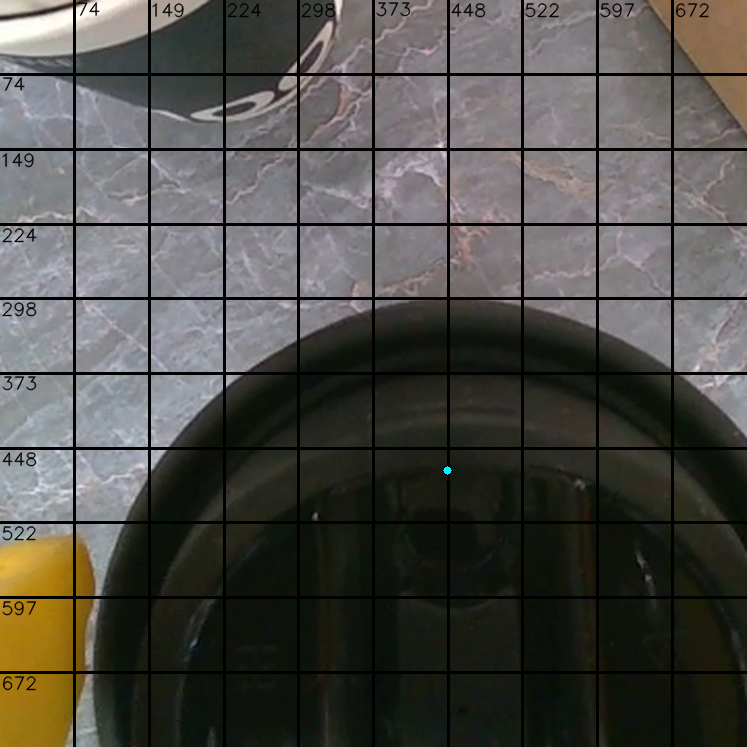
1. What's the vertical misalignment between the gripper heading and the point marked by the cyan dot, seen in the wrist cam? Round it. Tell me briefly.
Target offset 0.02 m up.
